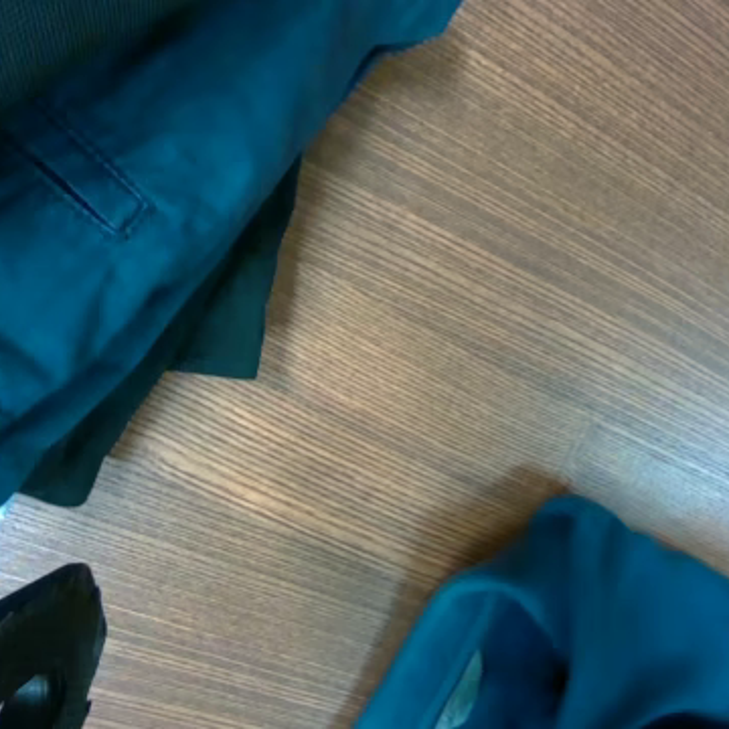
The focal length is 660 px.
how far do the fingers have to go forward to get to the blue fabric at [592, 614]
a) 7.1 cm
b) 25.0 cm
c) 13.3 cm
c)

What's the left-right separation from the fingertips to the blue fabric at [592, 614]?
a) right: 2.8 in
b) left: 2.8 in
a)

